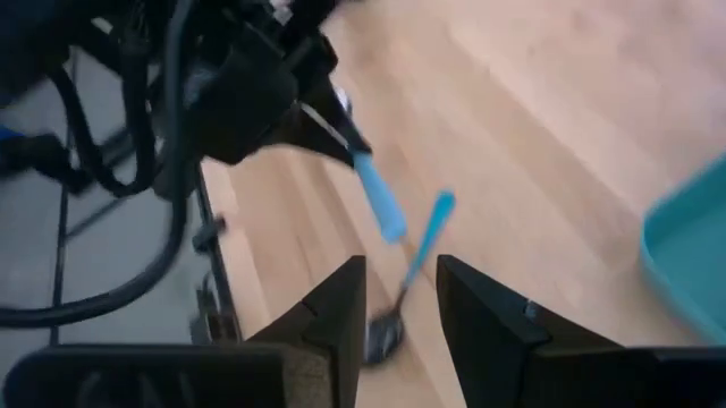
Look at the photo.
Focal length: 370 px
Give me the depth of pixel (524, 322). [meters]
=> 0.065 m
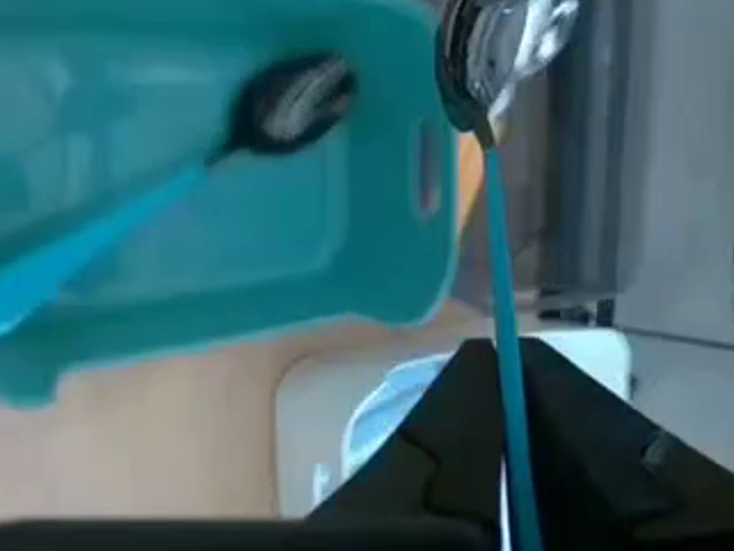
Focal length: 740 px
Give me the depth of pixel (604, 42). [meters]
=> 0.425 m
